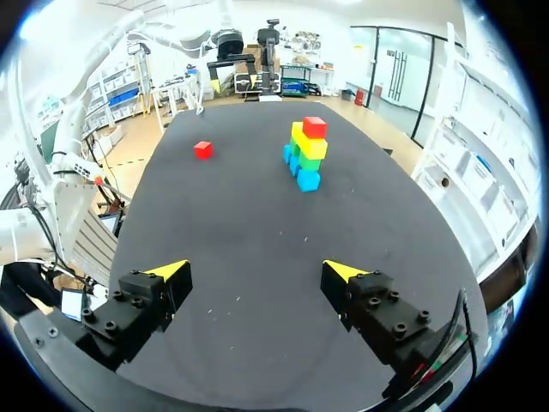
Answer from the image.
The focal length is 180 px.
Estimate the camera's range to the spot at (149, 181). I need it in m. ~0.346 metres
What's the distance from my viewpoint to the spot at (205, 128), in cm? ~52.3 centimetres
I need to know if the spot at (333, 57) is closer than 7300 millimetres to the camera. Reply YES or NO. YES
